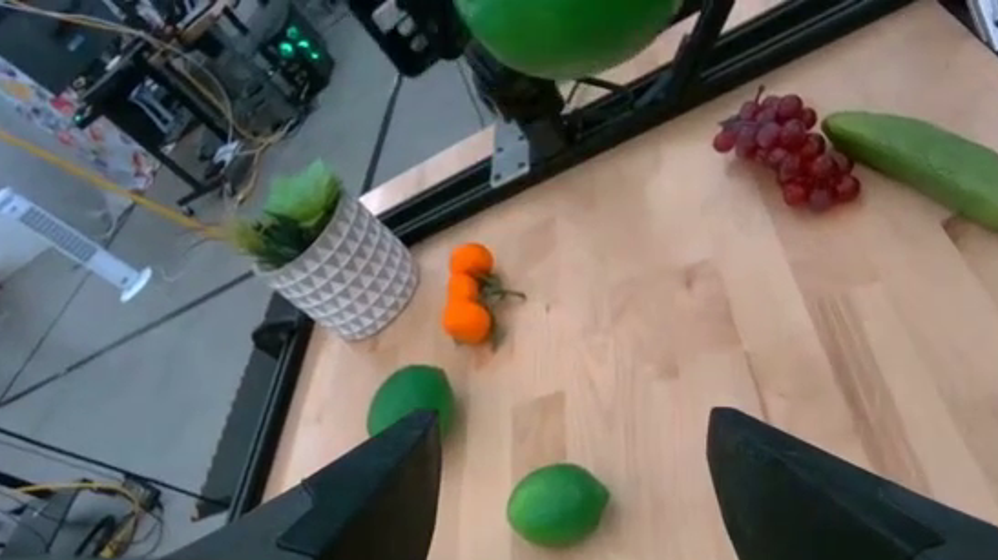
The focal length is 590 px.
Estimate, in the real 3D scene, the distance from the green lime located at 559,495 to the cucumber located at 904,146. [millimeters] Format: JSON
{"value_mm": 329}
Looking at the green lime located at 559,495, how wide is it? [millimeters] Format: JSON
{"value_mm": 59}
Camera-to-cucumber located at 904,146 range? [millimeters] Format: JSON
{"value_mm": 397}
